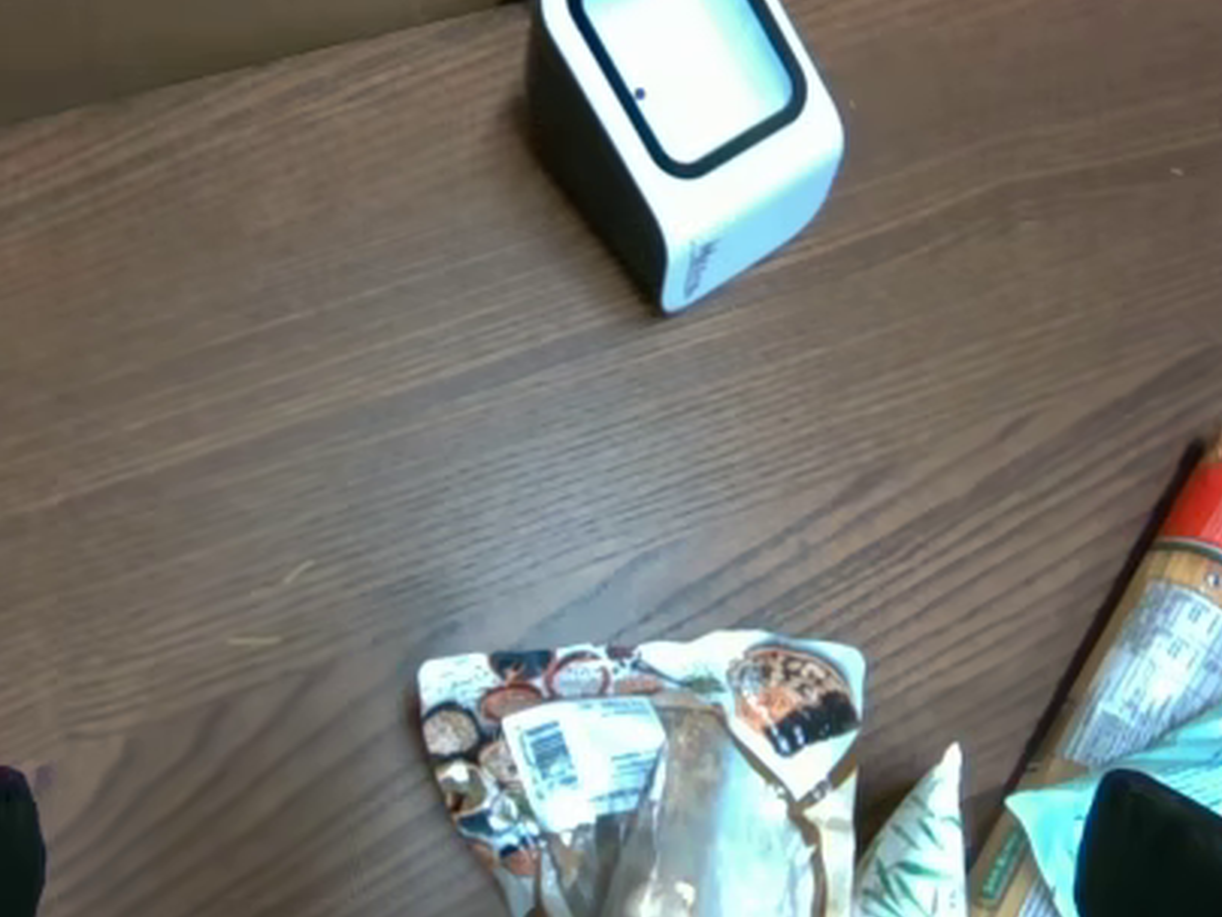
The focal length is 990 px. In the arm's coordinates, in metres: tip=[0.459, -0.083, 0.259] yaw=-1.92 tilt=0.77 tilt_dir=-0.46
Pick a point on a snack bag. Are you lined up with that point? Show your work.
Snack bag: pixel (645, 767)
Going straight down, the gripper lands at: (464, 804)
Gap right in the picture ≈ 0.057 m
Gap up in the picture ≈ 0.012 m
Picture right, in the arm's axes = (cos(yaw), sin(yaw)) = (cos(-1.92), sin(-1.92)) = (-0.342, -0.940)
Picture up, in the arm's axes = (-sin(yaw), cos(yaw)) = (0.940, -0.342)
Move = gap right × picture right + gap up × picture up = 0.057 × (-0.342, -0.940) + 0.012 × (0.940, -0.342) = (-0.008, -0.058) m
Target = tip + move = (0.459, -0.083) + (-0.008, -0.058) = (0.451, -0.141) m
Length of the move = √((-0.008)² + (-0.058)²) = 0.059 m
Lined up (within 0.02 m)? 0.059 ≥ 0.02, so no
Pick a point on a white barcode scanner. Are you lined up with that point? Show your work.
White barcode scanner: pixel (679, 101)
Going straight down, the gripper lands at: (464, 804)
Gap right in the picture ≈ 0.068 m
Gap up in the picture ≈ 0.241 m
Picture right, in the arm's axes = (cos(yaw), sin(yaw)) = (cos(-1.92), sin(-1.92)) = (-0.342, -0.940)
Picture up, in the arm's axes = (-sin(yaw), cos(yaw)) = (0.940, -0.342)
Move = gap right × picture right + gap up × picture up = 0.068 × (-0.342, -0.940) + 0.241 × (0.940, -0.342) = (0.203, -0.146) m
Target = tip + move = (0.459, -0.083) + (0.203, -0.146) = (0.662, -0.229) m
Length of the move = √(0.203² + (-0.146)²) = 0.250 m
Lined up (within 0.02 m)? 0.250 ≥ 0.02, so no
